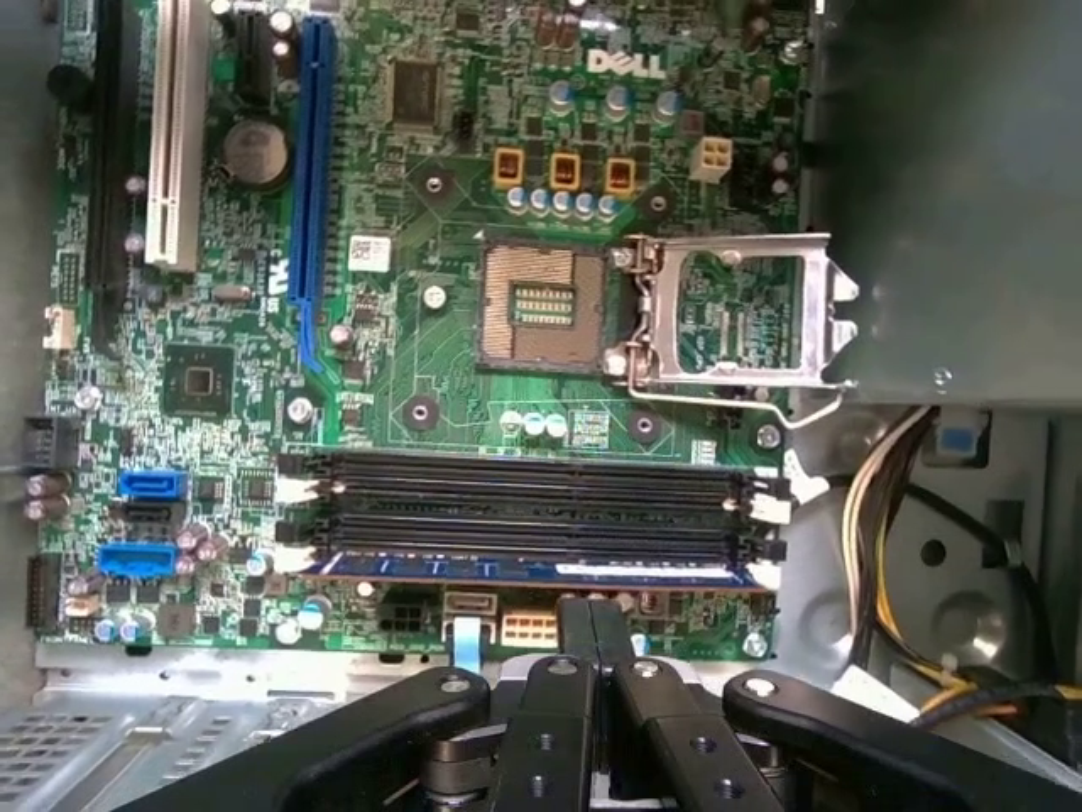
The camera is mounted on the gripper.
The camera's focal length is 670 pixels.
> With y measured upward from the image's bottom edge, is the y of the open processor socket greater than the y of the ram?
Yes
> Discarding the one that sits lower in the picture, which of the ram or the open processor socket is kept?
The open processor socket
